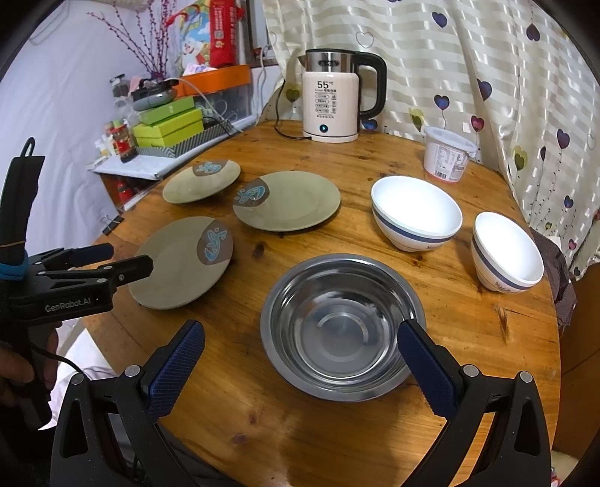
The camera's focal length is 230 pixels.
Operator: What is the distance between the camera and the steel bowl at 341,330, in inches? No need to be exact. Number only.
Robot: 8
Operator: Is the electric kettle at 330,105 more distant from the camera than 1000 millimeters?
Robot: no
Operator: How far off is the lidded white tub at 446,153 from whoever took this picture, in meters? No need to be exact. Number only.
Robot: 0.34
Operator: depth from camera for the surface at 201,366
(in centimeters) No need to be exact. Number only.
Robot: 18
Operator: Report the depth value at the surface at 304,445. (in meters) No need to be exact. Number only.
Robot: 0.13
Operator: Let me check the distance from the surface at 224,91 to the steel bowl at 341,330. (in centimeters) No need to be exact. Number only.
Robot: 80
